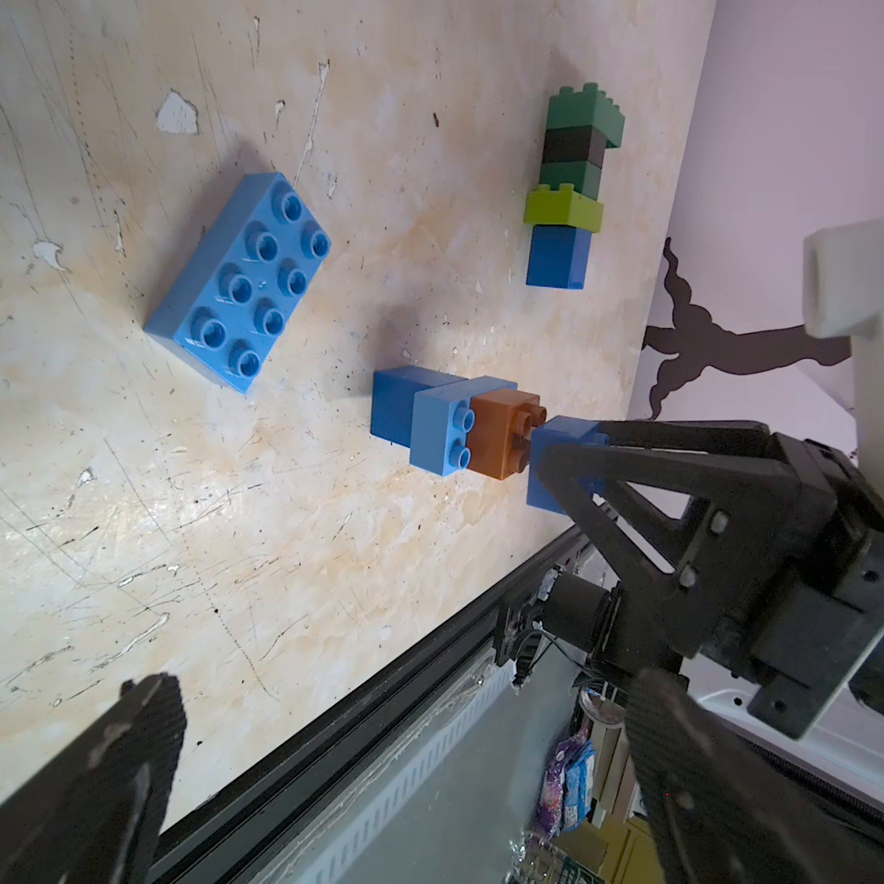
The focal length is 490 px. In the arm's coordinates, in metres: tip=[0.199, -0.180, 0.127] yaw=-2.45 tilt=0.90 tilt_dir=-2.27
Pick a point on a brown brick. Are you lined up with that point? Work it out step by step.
Brown brick: pixel (504, 432)
Going straight down, the gripper lands at: (123, 511)
Error right in the picture ≈ 0.123 m
Error up in the picture ≈ 0.009 m
Picture right, in the arm's axes = (cos(yaw), sin(yaw)) = (cos(-2.45), sin(-2.45)) = (-0.770, -0.638)
Picture up, in the arm's axes = (-sin(yaw), cos(yaw)) = (0.638, -0.770)
Move = error right × picture right + error up × picture up = 0.123 × (-0.770, -0.638) + 0.009 × (0.638, -0.770) = (-0.089, -0.085) m
Target = tip + move = (0.199, -0.180) + (-0.089, -0.085) = (0.110, -0.265) m
Length of the move = √((-0.089)² + (-0.085)²) = 0.123 m
Lined up (within 0.02 m)? 0.123 ≥ 0.02, so no
